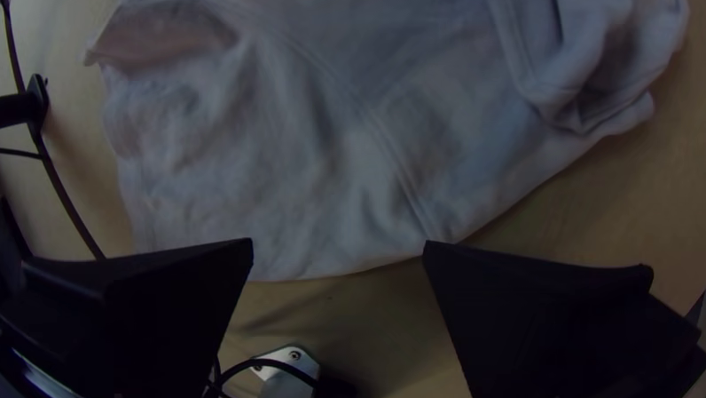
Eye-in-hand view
Hey, which is nearer the camera, the spot at pixel (x=356, y=105) or the spot at pixel (x=451, y=394)?
a: the spot at pixel (x=356, y=105)
b: the spot at pixel (x=451, y=394)
a
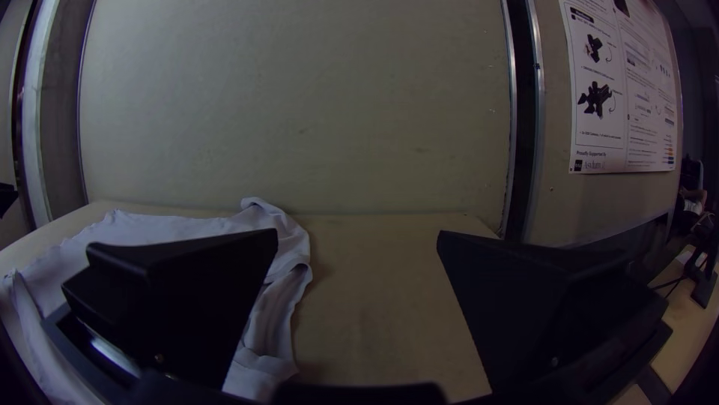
Hey, which is nearer the camera, the spot at pixel (x=343, y=351) or the spot at pixel (x=278, y=98)?
a: the spot at pixel (x=278, y=98)
b: the spot at pixel (x=343, y=351)
b
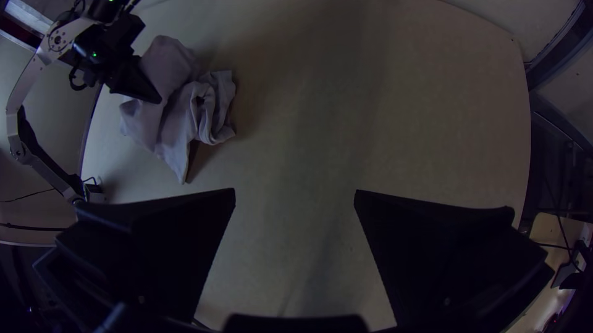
Hey, which is nearer the camera, the spot at pixel (x=201, y=17) or the spot at pixel (x=356, y=89)?
a: the spot at pixel (x=356, y=89)
b: the spot at pixel (x=201, y=17)
a
